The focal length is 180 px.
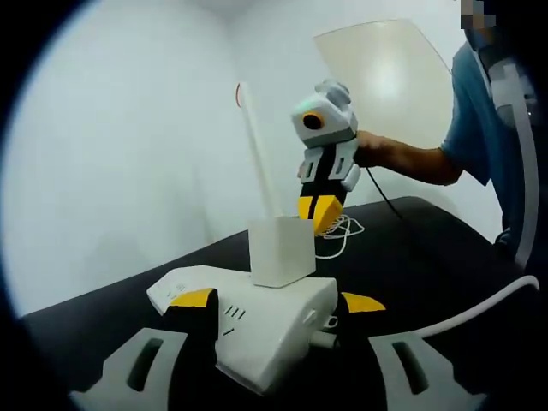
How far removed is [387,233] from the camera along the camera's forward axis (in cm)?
28.2

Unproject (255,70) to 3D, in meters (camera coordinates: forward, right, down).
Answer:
(0.831, -0.134, -0.819)

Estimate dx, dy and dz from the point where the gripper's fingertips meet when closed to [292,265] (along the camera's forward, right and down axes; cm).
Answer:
(0.8, 1.3, -0.8)

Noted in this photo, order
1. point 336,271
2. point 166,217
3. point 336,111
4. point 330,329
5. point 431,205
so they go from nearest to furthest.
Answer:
point 330,329, point 336,111, point 336,271, point 431,205, point 166,217

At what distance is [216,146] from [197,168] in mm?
155

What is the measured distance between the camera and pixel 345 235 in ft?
1.069

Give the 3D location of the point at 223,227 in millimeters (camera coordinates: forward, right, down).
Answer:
(672, -209, 68)

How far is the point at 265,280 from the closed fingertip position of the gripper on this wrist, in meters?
0.007

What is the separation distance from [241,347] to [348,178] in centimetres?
17.8

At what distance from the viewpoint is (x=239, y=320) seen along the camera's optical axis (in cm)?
9.0

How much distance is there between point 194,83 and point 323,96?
0.764m

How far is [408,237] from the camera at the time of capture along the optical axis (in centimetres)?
22.9

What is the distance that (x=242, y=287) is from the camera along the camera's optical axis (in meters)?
0.128

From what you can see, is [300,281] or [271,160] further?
[271,160]

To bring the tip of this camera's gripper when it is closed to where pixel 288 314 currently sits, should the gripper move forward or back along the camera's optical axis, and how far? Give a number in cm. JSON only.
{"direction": "back", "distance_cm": 3.7}

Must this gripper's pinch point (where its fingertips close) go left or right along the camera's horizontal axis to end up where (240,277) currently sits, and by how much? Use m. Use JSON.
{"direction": "left", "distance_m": 0.031}

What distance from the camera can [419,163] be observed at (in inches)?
8.79

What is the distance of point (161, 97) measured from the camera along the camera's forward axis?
1.555 ft

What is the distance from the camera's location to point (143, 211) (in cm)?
40.9

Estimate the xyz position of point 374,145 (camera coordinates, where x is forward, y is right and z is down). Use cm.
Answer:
(22.0, 13.7, -9.2)

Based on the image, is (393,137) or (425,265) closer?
(425,265)

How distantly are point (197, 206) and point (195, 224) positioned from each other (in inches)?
2.51

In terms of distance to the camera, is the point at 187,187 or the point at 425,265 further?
the point at 187,187

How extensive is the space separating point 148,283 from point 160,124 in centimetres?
51.1

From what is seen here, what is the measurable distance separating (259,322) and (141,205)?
502 millimetres

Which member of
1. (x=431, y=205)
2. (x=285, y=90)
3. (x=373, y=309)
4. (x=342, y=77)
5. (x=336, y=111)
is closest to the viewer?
(x=373, y=309)

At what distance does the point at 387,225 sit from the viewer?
32.6cm
